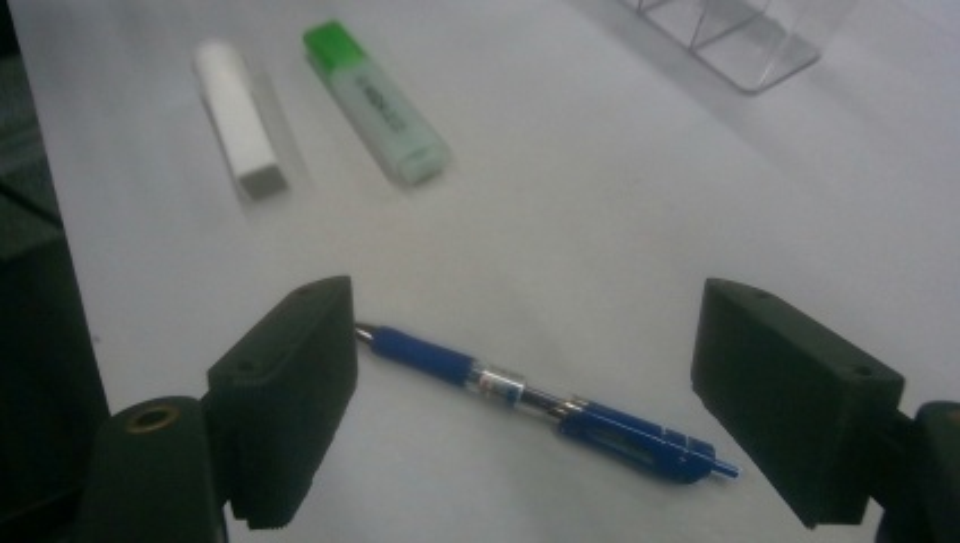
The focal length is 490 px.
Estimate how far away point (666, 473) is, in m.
0.161
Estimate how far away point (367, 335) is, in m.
0.186
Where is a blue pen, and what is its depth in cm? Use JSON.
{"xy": [648, 446], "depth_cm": 16.2}
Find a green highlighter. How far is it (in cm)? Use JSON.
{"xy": [397, 134], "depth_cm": 22.7}
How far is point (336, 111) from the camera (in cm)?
25.5
